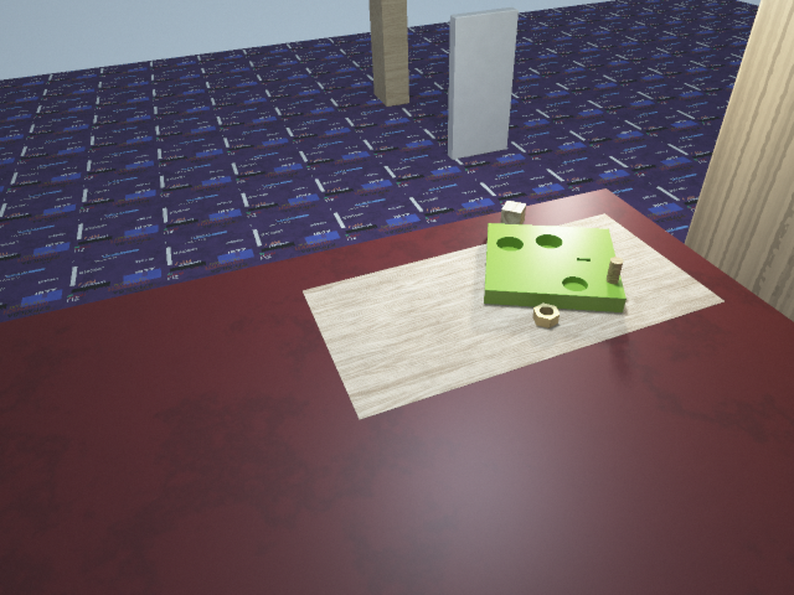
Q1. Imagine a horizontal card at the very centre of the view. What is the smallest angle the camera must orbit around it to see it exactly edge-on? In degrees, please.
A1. 38

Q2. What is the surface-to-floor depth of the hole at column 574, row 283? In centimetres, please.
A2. 1.1

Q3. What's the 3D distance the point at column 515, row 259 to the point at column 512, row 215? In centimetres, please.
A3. 13.7

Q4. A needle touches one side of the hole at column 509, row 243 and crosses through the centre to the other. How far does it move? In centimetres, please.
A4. 4.4

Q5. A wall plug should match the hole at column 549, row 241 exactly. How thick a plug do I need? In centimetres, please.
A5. 4.4

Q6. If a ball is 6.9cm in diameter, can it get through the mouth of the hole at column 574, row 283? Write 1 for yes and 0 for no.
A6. 0

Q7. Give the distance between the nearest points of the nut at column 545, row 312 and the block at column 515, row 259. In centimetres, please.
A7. 1.1

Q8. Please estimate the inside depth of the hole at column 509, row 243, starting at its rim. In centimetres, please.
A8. 2.0

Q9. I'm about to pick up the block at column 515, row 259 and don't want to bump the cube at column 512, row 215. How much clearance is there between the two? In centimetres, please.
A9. 2.5

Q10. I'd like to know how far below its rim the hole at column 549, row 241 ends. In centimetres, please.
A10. 2.3

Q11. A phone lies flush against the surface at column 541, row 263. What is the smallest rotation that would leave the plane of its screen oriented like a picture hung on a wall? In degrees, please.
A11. 90

